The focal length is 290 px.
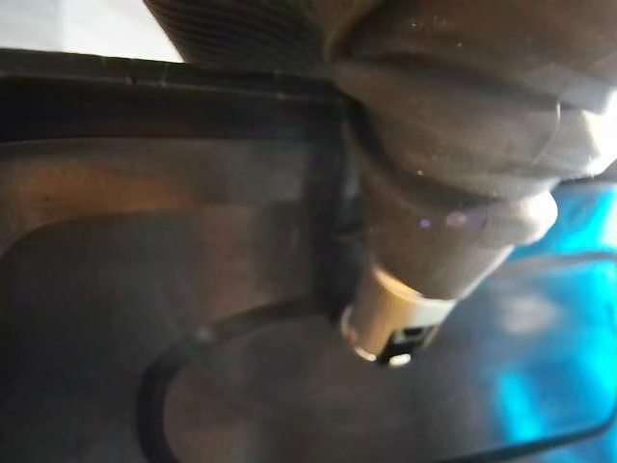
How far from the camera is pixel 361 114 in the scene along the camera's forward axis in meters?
0.064

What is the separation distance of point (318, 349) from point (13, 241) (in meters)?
0.100

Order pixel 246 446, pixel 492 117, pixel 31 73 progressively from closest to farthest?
pixel 492 117
pixel 31 73
pixel 246 446

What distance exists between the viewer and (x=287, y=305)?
0.104m

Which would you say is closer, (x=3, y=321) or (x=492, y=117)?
(x=492, y=117)

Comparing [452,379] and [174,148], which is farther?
[452,379]

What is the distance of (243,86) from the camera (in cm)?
8.3

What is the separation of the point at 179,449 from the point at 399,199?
108mm

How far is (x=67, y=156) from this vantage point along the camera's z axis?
0.281ft

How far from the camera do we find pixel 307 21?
5.84 inches

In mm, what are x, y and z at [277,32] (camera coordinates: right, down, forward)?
(-22, -115, 162)

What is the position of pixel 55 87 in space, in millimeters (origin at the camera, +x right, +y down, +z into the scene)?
(-70, -41, 77)

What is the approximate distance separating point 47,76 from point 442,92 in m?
0.097

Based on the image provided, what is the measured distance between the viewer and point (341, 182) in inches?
3.88

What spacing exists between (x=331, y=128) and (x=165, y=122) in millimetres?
50

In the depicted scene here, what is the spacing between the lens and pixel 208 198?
0.095 m

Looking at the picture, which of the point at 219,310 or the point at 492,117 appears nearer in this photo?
the point at 492,117

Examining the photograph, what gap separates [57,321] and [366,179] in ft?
0.332

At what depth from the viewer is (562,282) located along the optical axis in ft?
0.439

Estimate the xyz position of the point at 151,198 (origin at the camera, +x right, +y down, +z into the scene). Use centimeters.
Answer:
(-5.2, -1.3, 9.2)

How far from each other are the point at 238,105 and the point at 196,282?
0.189ft

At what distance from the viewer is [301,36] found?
0.514 feet

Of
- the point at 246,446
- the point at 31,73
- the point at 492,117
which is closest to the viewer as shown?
the point at 492,117
